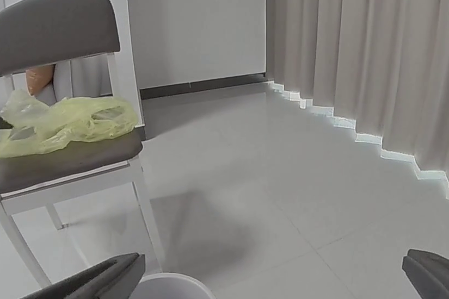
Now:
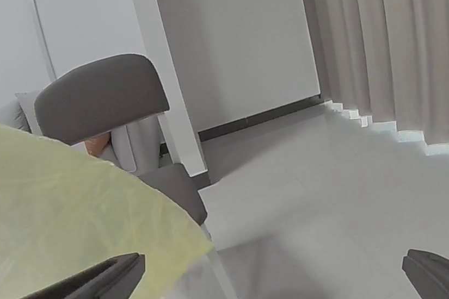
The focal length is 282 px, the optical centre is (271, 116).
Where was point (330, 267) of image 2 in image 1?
[249, 225]
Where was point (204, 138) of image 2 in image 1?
[145, 97]
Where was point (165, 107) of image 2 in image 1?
[116, 48]
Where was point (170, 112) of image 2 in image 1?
[120, 55]
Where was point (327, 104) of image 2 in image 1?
[269, 83]
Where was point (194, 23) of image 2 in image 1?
out of view
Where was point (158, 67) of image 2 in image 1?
[115, 8]
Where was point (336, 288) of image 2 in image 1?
[253, 245]
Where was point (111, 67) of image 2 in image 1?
[69, 1]
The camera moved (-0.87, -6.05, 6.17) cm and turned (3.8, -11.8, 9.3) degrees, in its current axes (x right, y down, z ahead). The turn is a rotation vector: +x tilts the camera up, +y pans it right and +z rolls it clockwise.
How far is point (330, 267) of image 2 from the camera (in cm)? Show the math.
Match in image 1: (249, 225)
Lens distortion: too large to triangulate
Estimated depth ≈ 85.8 cm
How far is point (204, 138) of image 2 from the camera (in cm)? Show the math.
Match in image 1: (145, 97)
Lens distortion: too large to triangulate
Estimated depth ≈ 222.0 cm
